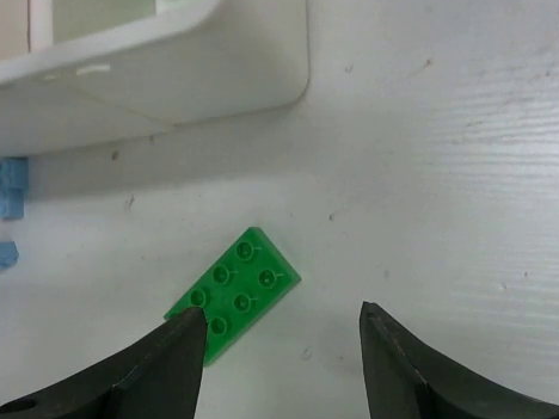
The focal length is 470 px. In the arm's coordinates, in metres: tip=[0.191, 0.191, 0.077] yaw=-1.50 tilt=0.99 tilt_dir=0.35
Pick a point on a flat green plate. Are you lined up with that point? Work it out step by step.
Flat green plate: at (239, 283)
Going straight down, the gripper lands at: (338, 306)
Offset right in the image ≈ -0.041 m
Offset up in the image ≈ 0.010 m
Image right, in the arm's axes = (cos(yaw), sin(yaw)) = (cos(-1.50), sin(-1.50)) = (0.071, -0.997)
Image up, in the arm's axes = (-sin(yaw), cos(yaw)) = (0.997, 0.071)
Move = offset right × image right + offset up × image up = -0.041 × (0.071, -0.997) + 0.010 × (0.997, 0.071) = (0.007, 0.042) m
Target = tip + move = (0.191, 0.191) + (0.007, 0.042) = (0.198, 0.233) m
Length of the move = √(0.007² + 0.042²) = 0.043 m
Lined up (within 0.02 m)? 0.043 ≥ 0.02, so no
